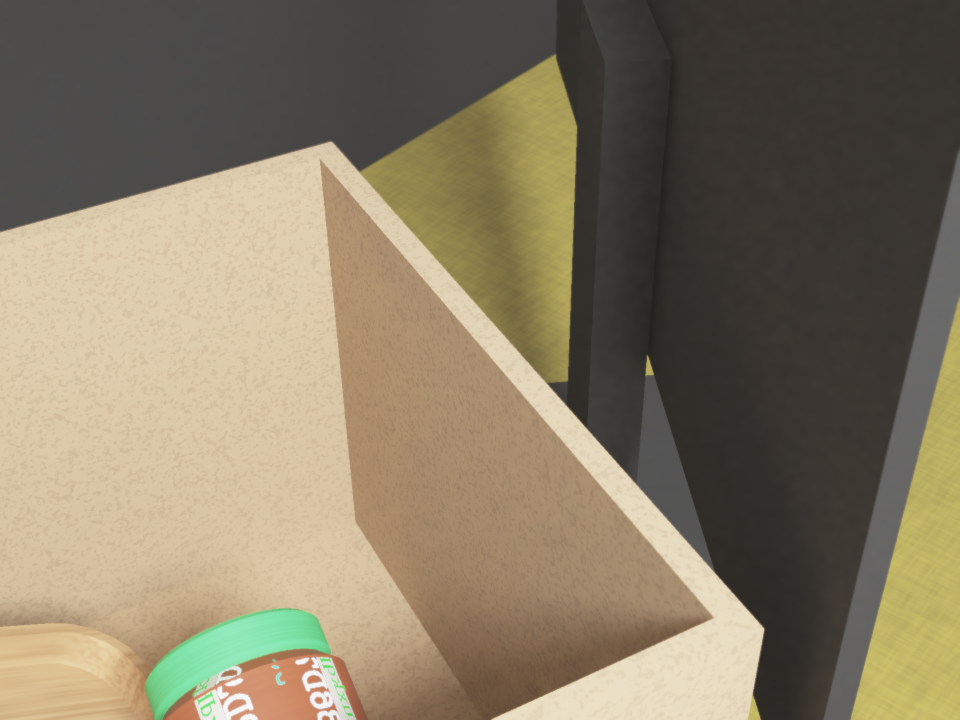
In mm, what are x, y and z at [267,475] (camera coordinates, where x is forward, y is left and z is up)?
(670, 102, -55)

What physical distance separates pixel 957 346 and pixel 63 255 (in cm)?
52.8

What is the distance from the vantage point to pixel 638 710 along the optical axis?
0.38 metres

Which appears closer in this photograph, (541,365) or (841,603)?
(841,603)

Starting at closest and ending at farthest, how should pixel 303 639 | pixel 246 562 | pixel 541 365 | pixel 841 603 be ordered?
pixel 841 603, pixel 303 639, pixel 246 562, pixel 541 365

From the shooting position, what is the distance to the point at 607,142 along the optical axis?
0.54 m

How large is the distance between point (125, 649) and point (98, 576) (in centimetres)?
11.2

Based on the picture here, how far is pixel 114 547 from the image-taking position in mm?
649

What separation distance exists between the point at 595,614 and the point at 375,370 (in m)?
0.18

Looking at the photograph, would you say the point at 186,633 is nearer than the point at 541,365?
Yes

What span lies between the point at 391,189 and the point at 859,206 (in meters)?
0.66

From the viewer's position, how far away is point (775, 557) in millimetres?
433

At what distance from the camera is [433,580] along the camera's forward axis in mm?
625

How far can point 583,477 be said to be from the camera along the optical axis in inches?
17.31

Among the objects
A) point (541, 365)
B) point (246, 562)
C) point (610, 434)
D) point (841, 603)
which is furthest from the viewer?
point (541, 365)

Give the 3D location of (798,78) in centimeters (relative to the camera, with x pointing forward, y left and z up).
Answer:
(37.5, -8.6, 7.6)

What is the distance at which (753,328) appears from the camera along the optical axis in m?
0.44

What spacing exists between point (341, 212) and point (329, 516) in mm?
192

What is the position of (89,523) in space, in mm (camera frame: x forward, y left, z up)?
(633, 177, -74)

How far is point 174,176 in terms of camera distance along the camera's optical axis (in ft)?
4.03

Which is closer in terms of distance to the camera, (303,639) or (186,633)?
(303,639)

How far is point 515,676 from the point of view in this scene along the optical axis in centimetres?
56.3

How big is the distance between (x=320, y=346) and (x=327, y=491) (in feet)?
0.30
